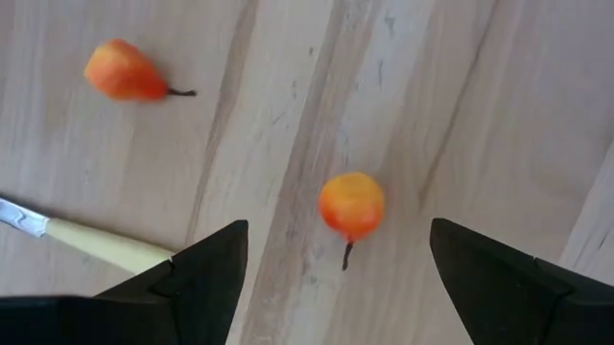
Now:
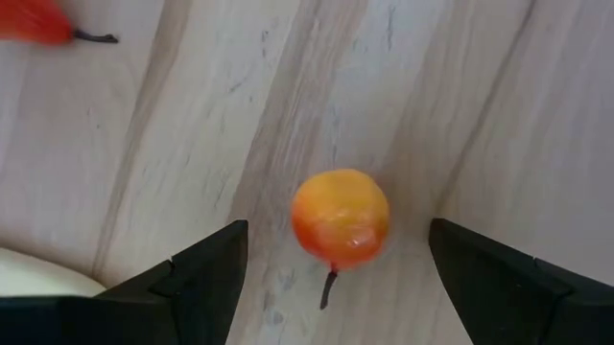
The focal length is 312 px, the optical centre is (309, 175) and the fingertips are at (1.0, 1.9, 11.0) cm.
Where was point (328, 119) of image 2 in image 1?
[341, 138]
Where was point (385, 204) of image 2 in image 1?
[382, 195]
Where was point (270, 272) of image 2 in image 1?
[306, 247]
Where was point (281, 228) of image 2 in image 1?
[312, 215]
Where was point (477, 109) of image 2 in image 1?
[445, 124]
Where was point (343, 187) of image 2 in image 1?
[353, 185]
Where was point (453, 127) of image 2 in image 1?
[428, 138]
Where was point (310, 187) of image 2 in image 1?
[331, 186]
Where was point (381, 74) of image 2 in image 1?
[376, 105]
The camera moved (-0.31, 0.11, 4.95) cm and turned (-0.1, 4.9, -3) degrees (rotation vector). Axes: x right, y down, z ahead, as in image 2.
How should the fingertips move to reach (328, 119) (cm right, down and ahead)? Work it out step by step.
In image 1: (341, 138)
Lens distortion: small
Without the rotation = (341, 138) rotated by (0.1, -4.9, 3) degrees = (316, 139)
Disparity in y = 139 - 119 = 20 px
Pixels from centre = 139 - 175 = -36 px
Depth = (focal length * move down - pixels from centre * move ahead) / disparity = (312 * 0.11 - (-36) * 4.95) / 20 = (34.32 - (-178.2)) / 20 = 212.52 / 20 = 10.6 cm
Right of the camera = (x - centre x) * depth / focal length = (328 - 309) * 10.6 / 312 = 0.6 cm
Down from the camera = (y - centre y) * depth / focal length = (119 - 175) * 10.6 / 312 = -1.9 cm
Offset = (right, down, depth) - fingertips = (0.6, -1.9, 10.6) - (1.0, 1.9, 11.0) = (-0.4, -3.8, -0.4) cm
Is that point where the fingertips would close? no
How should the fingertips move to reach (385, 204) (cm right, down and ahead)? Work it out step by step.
In image 1: (382, 195)
Lens distortion: small
Without the rotation = (382, 195) rotated by (0.1, -4.9, 3) degrees = (353, 197)
Disparity in x = 353 - 385 = -32 px
Pixels from centre = 353 - 309 = 44 px
Depth = (focal length * move right - pixels from centre * move ahead) / disparity = (312 * (-0.31) - 44 * 4.95) / (-32) = (-96.72 - 217.8) / (-32) = -314.52 / (-32) = 9.8 cm
Right of the camera = (x - centre x) * depth / focal length = (385 - 309) * 9.8 / 312 = 2.4 cm
Down from the camera = (y - centre y) * depth / focal length = (204 - 175) * 9.8 / 312 = 0.9 cm
Offset = (right, down, depth) - fingertips = (2.4, 0.9, 9.8) - (1.0, 1.9, 11.0) = (1.4, -1.0, -1.2) cm
Is that point where the fingertips would close? maybe
